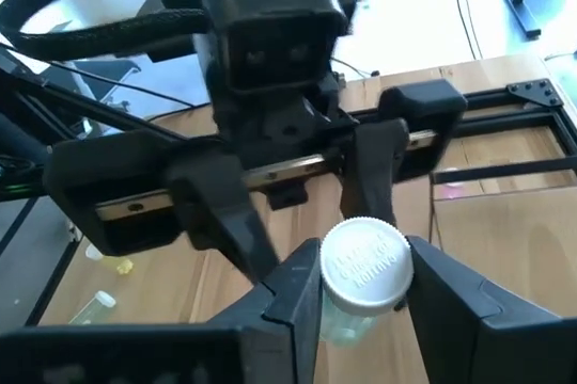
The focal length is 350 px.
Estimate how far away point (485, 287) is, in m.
0.072
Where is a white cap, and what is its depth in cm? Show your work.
Pixel: (364, 255)
Opposite edges: (360, 218), (372, 315)
Span in pixels = √((372 - 360)² + (315 - 218)²) = 98 px
True span ≈ 2.7 cm
Distance = focal length · true span / span in pixels = 350 · 2.7 / 98 = 9.6 cm
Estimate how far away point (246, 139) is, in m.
0.151
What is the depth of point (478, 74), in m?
0.584
